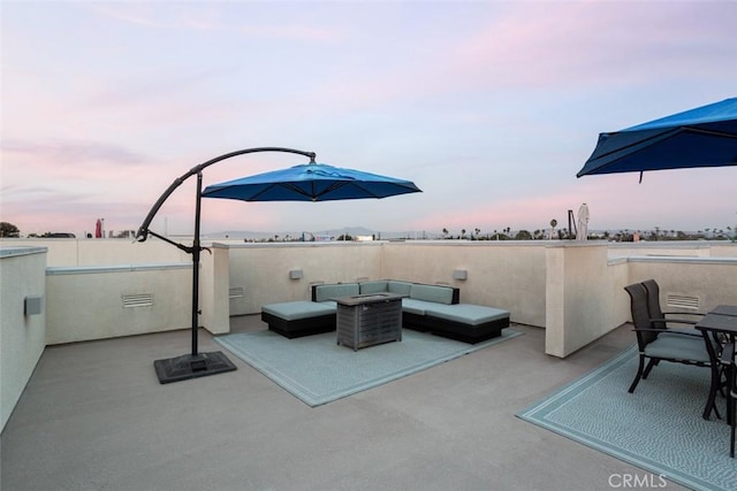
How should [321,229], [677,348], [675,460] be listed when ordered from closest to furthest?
[675,460]
[677,348]
[321,229]

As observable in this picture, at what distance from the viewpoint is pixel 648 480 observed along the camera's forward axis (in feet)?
7.25

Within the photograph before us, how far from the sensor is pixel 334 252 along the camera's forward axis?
8.27 m

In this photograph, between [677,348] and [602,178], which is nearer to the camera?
[677,348]

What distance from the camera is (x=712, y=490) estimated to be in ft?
6.90

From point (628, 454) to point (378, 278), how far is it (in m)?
6.79

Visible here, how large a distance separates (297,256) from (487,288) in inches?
155

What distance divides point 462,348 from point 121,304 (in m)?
5.23

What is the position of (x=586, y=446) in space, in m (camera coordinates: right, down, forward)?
(1.56, 1.44, 2.58)

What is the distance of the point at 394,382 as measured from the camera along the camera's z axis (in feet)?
12.6

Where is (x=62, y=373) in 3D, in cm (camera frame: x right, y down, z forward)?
(-346, 145, 409)

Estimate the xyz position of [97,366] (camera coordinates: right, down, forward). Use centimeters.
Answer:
(-325, 145, 433)

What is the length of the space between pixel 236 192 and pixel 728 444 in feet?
20.2

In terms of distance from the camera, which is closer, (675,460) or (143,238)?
(675,460)

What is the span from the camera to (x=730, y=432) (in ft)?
9.04

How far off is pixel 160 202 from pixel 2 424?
2.33 meters

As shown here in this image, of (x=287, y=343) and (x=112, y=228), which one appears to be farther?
(x=112, y=228)

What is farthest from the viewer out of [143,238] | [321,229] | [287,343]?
[321,229]

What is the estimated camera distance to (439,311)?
18.7ft

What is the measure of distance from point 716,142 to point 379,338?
4.37 m

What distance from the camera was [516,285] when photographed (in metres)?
6.59

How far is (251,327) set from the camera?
6363mm

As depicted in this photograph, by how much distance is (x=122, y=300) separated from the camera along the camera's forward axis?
5.65 meters
